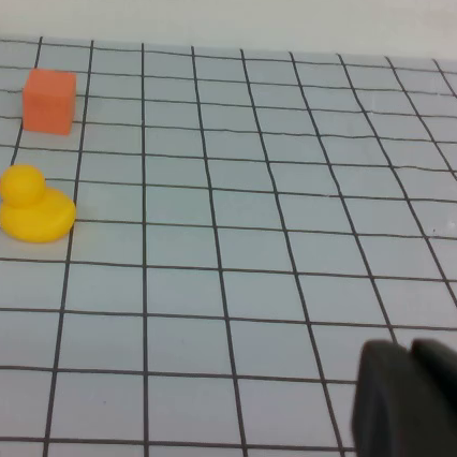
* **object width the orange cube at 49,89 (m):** 0.038
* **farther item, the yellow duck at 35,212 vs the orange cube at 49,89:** orange cube
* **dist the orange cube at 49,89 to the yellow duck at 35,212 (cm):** 12.4
